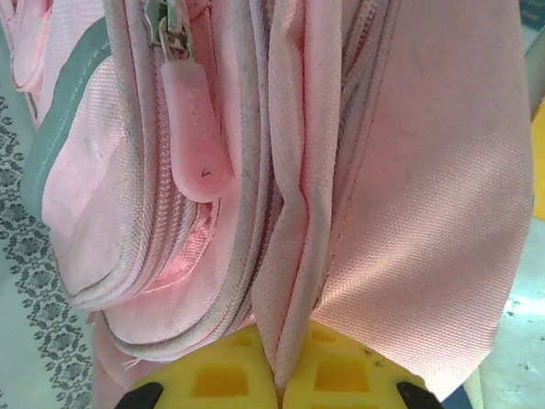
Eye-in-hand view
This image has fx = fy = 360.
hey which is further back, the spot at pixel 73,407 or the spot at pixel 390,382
The spot at pixel 73,407, by depth.
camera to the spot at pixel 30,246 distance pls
I'd estimate 61.0 centimeters.
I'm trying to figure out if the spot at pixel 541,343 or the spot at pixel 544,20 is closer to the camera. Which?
The spot at pixel 544,20 is nearer.
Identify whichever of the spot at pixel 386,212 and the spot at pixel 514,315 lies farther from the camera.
Looks like the spot at pixel 514,315.
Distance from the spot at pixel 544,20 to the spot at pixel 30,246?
~71.6 centimeters
